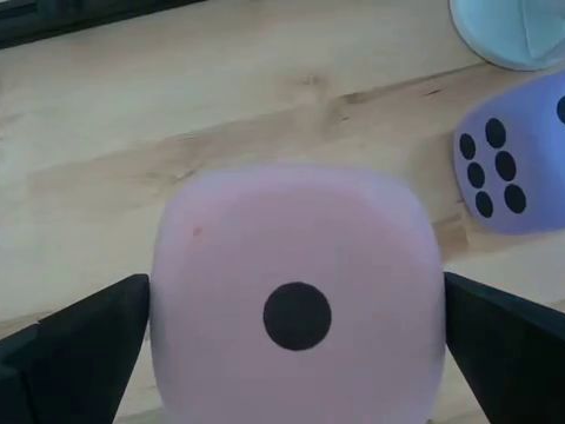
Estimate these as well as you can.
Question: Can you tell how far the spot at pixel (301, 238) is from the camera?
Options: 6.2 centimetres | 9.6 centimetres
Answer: 9.6 centimetres

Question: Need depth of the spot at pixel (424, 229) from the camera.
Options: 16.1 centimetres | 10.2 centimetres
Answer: 10.2 centimetres

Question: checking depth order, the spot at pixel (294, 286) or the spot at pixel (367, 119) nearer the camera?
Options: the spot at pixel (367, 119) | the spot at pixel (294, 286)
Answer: the spot at pixel (294, 286)

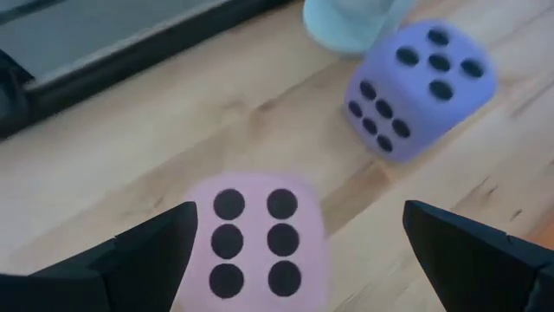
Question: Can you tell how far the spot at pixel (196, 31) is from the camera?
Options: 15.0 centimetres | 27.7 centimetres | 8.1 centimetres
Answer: 27.7 centimetres

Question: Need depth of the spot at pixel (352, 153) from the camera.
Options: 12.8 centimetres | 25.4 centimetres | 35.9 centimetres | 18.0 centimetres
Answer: 25.4 centimetres

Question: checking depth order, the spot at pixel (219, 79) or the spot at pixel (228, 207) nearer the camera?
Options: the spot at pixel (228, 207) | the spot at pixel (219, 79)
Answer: the spot at pixel (228, 207)

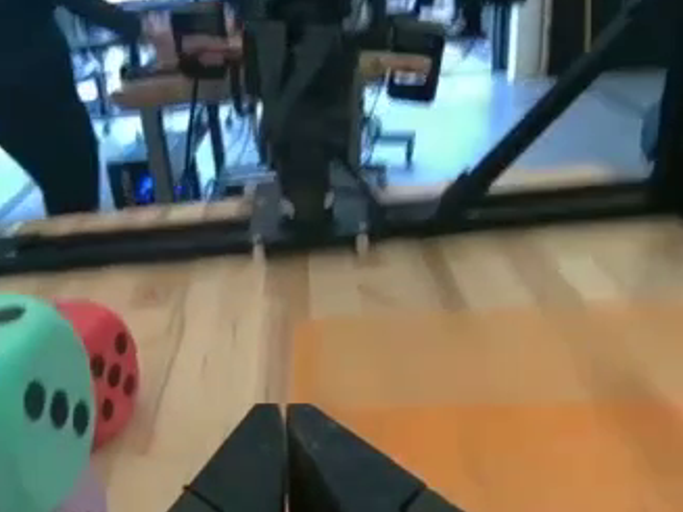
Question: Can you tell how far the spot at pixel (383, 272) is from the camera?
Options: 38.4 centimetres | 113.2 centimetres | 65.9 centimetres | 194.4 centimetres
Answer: 65.9 centimetres

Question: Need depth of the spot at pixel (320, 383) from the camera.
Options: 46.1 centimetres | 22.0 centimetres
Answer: 46.1 centimetres

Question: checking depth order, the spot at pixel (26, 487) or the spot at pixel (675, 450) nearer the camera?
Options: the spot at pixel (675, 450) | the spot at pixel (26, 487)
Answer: the spot at pixel (26, 487)

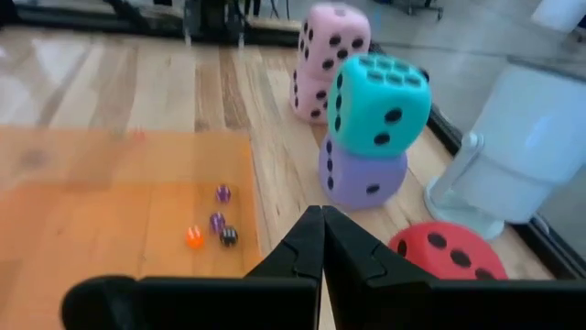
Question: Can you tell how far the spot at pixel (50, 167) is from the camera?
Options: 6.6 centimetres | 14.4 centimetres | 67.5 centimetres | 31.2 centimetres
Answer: 31.2 centimetres

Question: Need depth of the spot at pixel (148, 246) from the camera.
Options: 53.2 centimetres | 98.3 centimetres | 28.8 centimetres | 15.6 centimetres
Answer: 28.8 centimetres

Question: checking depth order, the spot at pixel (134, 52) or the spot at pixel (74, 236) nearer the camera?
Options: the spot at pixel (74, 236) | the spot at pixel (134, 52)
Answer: the spot at pixel (74, 236)

